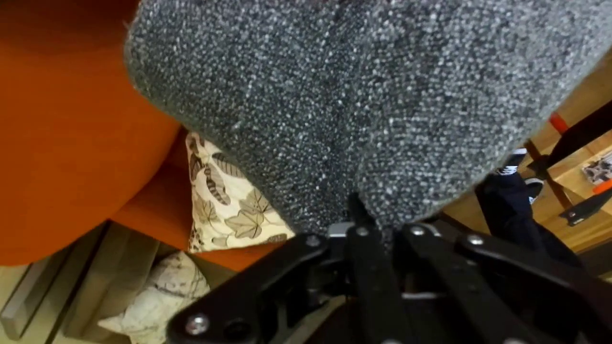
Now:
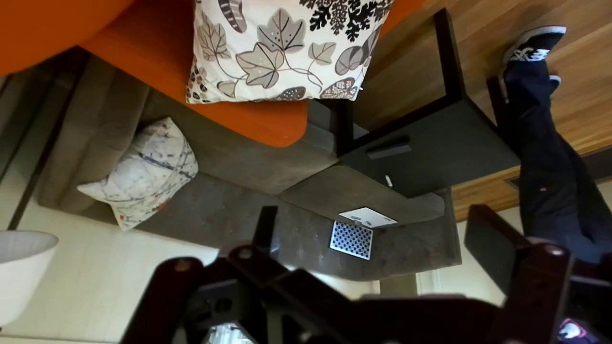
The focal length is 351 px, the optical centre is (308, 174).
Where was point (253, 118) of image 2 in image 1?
[246, 259]
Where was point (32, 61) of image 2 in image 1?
[66, 242]
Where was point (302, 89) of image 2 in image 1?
[284, 235]
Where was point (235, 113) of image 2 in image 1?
[229, 257]
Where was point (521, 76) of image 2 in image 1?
[497, 188]
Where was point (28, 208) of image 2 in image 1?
[53, 341]
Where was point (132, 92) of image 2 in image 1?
[148, 240]
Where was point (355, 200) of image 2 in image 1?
hidden
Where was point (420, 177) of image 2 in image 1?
hidden
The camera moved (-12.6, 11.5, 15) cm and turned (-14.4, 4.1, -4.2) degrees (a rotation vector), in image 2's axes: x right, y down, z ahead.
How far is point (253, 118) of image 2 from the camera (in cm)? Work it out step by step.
Match in image 1: (246, 259)
Lens distortion: small
Without the rotation = (246, 259) rotated by (14.4, -4.1, 4.2) degrees = (219, 164)
Shift in y = 164 - 118 = 46 px
Pixels from centre = 164 - 174 = -10 px
Depth = (focal length * move down - pixels from centre * move ahead) / shift = (351 * 11.5 - (-10) * 15) / 46 = (4036.5 - (-150)) / 46 = 4186.5 / 46 = 91.0 cm
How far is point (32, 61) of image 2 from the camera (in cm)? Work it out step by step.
Match in image 1: (66, 242)
Lens distortion: small
Without the rotation = (66, 242) rotated by (14.4, -4.1, 4.2) degrees = (29, 135)
Shift in y = 135 - 61 = 74 px
Pixels from centre = 135 - 174 = -39 px
Depth = (focal length * move down - pixels from centre * move ahead) / shift = (351 * 11.5 - (-39) * 15) / 74 = (4036.5 - (-585)) / 74 = 4621.5 / 74 = 62.5 cm
